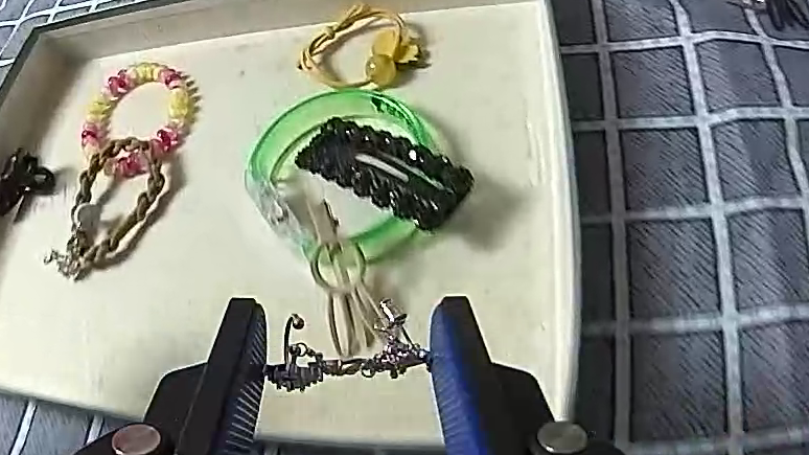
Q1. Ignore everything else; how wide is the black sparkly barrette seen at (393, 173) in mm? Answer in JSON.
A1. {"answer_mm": 28}

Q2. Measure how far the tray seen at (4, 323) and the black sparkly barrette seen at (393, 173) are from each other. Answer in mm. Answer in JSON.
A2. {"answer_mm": 197}

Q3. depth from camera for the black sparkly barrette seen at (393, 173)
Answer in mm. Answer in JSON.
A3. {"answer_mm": 236}

